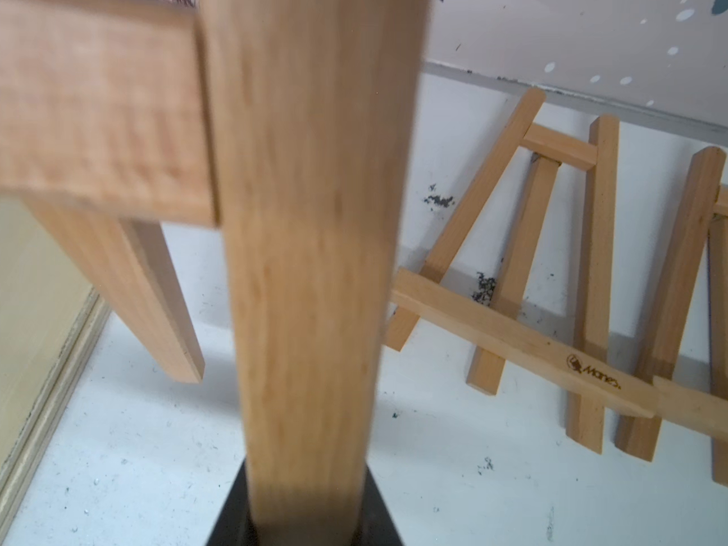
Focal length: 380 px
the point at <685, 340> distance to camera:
0.373 m.
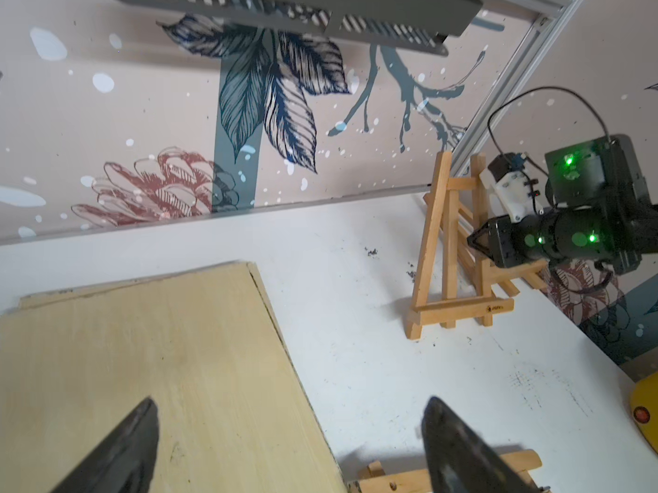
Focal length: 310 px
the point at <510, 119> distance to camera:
0.787 m.
